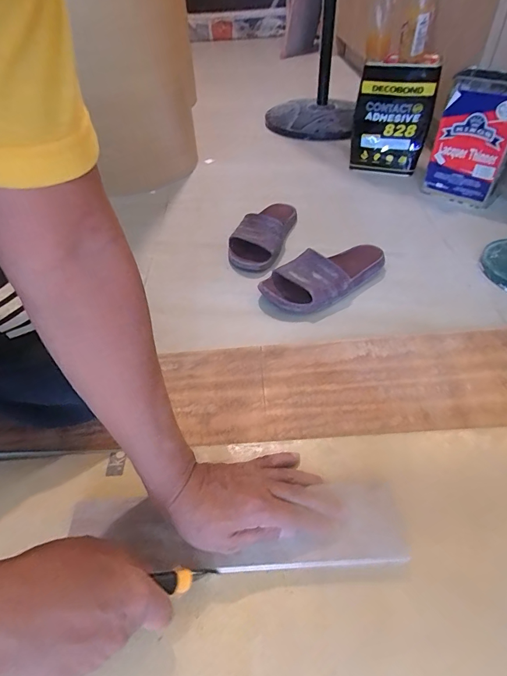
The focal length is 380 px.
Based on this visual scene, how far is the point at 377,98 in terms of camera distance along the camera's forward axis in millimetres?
886

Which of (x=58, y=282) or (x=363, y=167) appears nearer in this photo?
(x=58, y=282)

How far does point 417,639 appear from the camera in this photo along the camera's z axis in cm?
32.3

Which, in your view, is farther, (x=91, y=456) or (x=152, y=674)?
(x=91, y=456)

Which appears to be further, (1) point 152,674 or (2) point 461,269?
(2) point 461,269

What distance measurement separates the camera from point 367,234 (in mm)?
864

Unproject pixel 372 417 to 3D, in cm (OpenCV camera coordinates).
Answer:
(14.6, 9.7, 47.1)

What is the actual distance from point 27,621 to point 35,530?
0.21 m

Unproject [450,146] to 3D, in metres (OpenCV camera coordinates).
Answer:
(0.425, -0.413, 0.810)

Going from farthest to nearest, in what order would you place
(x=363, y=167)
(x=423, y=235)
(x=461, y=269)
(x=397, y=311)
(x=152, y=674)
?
(x=363, y=167) > (x=423, y=235) > (x=461, y=269) > (x=397, y=311) > (x=152, y=674)

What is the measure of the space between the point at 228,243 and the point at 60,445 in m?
0.47

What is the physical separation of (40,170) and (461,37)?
976 mm

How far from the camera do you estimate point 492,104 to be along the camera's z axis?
28.39 inches

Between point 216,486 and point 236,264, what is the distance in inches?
18.23

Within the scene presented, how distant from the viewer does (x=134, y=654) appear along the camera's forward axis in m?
0.32

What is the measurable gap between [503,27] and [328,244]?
21.23 inches

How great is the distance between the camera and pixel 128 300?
10.68 inches

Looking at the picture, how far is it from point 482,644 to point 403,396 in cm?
24.5

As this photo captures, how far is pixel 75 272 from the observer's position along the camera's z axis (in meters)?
0.24

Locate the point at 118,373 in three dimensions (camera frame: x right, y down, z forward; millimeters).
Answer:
(-102, 27, 283)

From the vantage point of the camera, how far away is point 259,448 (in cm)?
44.0

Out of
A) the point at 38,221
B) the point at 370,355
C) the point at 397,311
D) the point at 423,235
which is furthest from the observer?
the point at 423,235

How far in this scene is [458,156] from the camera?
32.31 inches
